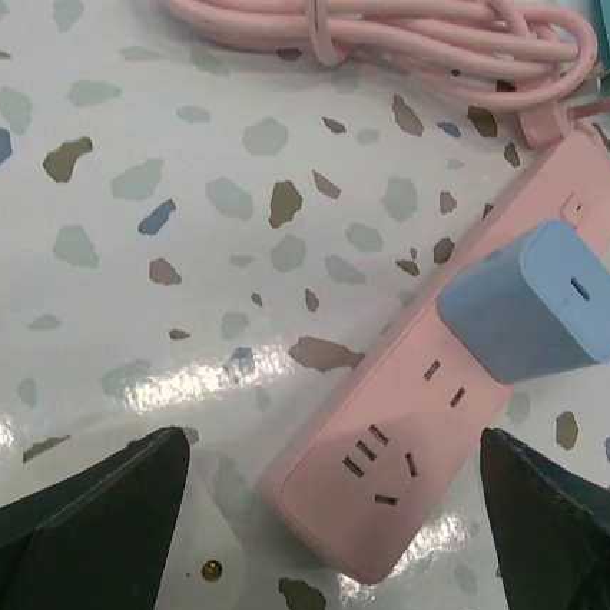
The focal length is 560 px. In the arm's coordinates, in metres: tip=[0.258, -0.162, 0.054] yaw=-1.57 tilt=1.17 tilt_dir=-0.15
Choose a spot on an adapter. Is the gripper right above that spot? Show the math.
Adapter: pixel (368, 468)
Where the gripper would land: (317, 446)
Gap right in the picture ~ 0.016 m
Gap up in the picture ~ -0.006 m
Picture right, in the arm's axes = (cos(yaw), sin(yaw)) = (cos(-1.57), sin(-1.57)) = (0.001, -1.000)
Picture up, in the arm's axes = (-sin(yaw), cos(yaw)) = (1.000, 0.001)
Move = gap right * picture right + gap up * picture up = 0.016 * (0.001, -1.000) + (-0.006) * (1.000, 0.001) = (-0.006, -0.016) m
New position = tip + move = (0.258, -0.162) + (-0.006, -0.016) = (0.252, -0.178) m
Length of the move = sqrt((-0.006)**2 + (-0.016)**2) = 0.017 m
Lined up (within 0.02 m)? 0.017 < 0.02, so yes
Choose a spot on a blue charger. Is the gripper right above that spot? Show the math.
Blue charger: pixel (536, 308)
Where the gripper would land: (317, 446)
Gap right in the picture ~ 0.051 m
Gap up in the picture ~ 0.036 m
Picture right, in the arm's axes = (cos(yaw), sin(yaw)) = (cos(-1.57), sin(-1.57)) = (0.001, -1.000)
Picture up, in the arm's axes = (-sin(yaw), cos(yaw)) = (1.000, 0.001)
Move = gap right * picture right + gap up * picture up = 0.051 * (0.001, -1.000) + 0.036 * (1.000, 0.001) = (0.036, -0.051) m
New position = tip + move = (0.258, -0.162) + (0.036, -0.051) = (0.294, -0.213) m
Length of the move = sqrt(0.036**2 + (-0.051)**2) = 0.062 m
Lined up (within 0.02 m)? 0.062 >= 0.02, so no
